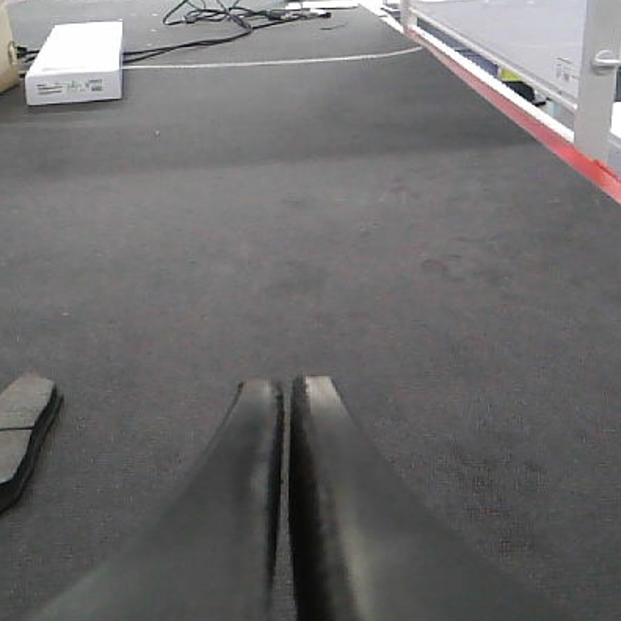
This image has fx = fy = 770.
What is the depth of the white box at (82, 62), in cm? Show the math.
Physical span ≈ 14.0 cm
Endpoints: (33, 65), (121, 60)
Apparent span = sqrt((121 - 33)^2 + (65 - 60)^2) = 88 px
Distance from the camera = focal length * physical span / apparent span = 770 * 14.0 / 88 = 122.5 cm
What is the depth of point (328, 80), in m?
1.293
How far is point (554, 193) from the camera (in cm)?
74.0
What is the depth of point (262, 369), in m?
0.483
